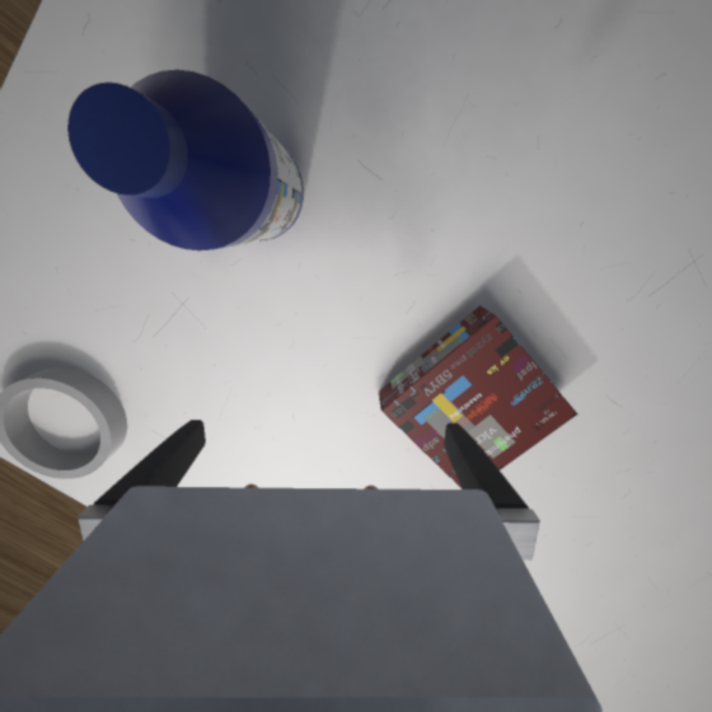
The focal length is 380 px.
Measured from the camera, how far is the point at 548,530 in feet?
1.226

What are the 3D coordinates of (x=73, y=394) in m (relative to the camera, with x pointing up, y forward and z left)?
(-0.030, 0.296, 0.222)

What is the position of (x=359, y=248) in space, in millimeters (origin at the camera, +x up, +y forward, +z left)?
(81, 285, -2)

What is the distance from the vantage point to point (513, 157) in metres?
0.265

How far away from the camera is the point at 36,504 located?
124.8 centimetres

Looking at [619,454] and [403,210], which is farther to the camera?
[619,454]

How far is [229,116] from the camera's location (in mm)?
146

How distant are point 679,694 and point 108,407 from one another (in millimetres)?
716

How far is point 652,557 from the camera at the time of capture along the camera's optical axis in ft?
1.266

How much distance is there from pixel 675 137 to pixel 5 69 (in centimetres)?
128.2

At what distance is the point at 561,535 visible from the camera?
0.376 meters

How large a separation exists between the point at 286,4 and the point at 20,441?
15.19 inches

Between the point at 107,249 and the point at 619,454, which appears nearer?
the point at 107,249

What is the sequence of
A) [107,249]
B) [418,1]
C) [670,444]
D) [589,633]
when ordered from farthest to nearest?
1. [589,633]
2. [670,444]
3. [107,249]
4. [418,1]

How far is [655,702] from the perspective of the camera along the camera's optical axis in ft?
1.514

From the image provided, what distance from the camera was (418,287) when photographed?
29.5cm

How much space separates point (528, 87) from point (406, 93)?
82mm
